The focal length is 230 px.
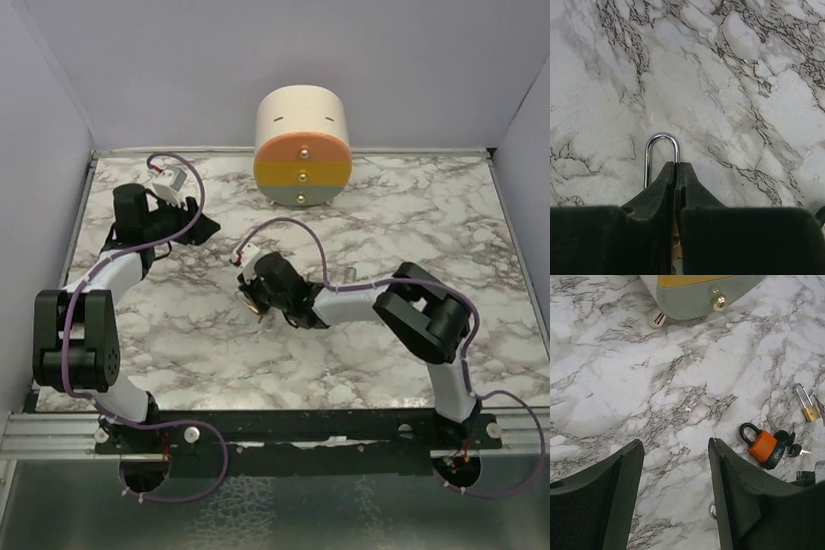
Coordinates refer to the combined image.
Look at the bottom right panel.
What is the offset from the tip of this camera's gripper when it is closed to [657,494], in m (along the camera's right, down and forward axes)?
(-0.028, 0.076, 0.114)

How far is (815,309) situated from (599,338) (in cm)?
50.9

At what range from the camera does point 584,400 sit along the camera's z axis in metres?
0.26

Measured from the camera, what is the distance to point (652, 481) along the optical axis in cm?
26.5

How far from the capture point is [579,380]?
0.27 m

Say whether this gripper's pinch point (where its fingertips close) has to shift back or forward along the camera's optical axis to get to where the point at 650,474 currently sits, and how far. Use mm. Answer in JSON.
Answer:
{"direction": "forward", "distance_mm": 118}

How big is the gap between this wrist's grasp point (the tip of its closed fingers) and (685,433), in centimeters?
15.3

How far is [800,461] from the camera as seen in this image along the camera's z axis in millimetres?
367

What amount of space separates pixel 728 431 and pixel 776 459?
3.07 inches

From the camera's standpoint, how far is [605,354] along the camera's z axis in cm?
29.1

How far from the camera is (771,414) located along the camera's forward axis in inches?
14.73

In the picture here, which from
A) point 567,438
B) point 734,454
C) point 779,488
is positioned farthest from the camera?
point 567,438

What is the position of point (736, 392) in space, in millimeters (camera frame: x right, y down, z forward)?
(79, -32, 359)

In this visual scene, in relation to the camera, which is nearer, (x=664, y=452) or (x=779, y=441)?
(x=664, y=452)

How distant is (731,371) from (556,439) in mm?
267

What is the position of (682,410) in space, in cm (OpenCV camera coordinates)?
(-0.7, -0.2, 31.0)

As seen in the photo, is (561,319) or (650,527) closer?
(650,527)

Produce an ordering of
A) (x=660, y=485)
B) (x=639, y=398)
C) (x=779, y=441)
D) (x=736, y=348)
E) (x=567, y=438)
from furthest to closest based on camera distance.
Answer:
(x=736, y=348), (x=779, y=441), (x=639, y=398), (x=660, y=485), (x=567, y=438)

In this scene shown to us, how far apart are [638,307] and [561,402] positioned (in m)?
0.18

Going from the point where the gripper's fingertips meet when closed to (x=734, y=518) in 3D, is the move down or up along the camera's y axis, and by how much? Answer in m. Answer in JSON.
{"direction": "down", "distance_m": 0.017}

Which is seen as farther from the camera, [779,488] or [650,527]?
[650,527]

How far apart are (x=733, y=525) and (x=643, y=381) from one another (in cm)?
24.7

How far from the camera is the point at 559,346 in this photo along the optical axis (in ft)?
0.89

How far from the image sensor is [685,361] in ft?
1.11

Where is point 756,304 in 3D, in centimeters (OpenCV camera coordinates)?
(13.7, -21.5, 45.0)

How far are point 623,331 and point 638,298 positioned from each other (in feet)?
0.22

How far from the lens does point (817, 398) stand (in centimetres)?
43.2
